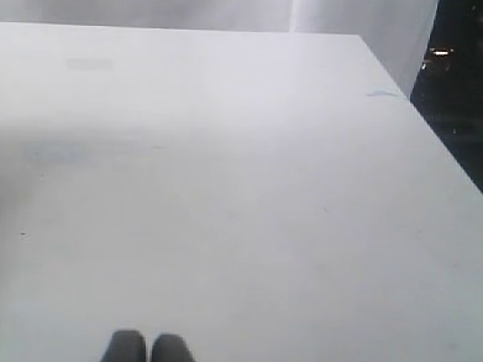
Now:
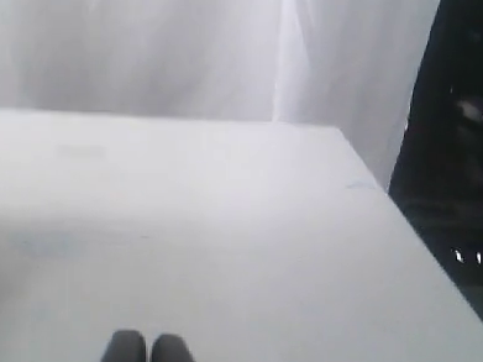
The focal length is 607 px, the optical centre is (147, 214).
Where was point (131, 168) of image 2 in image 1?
[142, 79]
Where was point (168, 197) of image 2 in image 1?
[180, 107]
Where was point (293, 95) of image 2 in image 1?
[312, 3]
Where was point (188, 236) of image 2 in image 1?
[200, 145]
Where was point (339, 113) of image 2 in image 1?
[360, 22]
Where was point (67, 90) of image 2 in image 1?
[74, 0]
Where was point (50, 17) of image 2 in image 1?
out of view
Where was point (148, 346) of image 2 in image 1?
on the gripper
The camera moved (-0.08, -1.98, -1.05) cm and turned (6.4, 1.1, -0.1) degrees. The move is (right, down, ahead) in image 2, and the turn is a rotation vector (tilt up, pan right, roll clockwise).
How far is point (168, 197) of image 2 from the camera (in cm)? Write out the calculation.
Match in image 1: (180, 107)
Lens distortion: small
Corrected for the turn = (180, 107) rotated by (-6.4, -1.1, 0.1) degrees = (168, 176)
Parallax in y = 176 - 197 = -21 px
Pixels from centre = 176 - 214 = -38 px
Depth = (focal length * move down - pixels from centre * move ahead) / parallax = (607 * (-1.98) - (-38) * (-1.05)) / (-21) = (-1201.86 - 39.9) / (-21) = -1241.76 / (-21) = 59.1 cm
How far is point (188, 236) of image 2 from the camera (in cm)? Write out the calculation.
Match in image 1: (200, 145)
Lens distortion: small
Corrected for the turn = (200, 145) rotated by (-6.4, -1.1, 0.1) degrees = (188, 213)
Parallax in y = 213 - 236 = -23 px
Pixels from centre = 213 - 214 = -1 px
Depth = (focal length * move down - pixels from centre * move ahead) / parallax = (607 * (-1.98) - (-1) * (-1.05)) / (-23) = (-1201.86 - 1.05) / (-23) = -1202.91 / (-23) = 52.3 cm
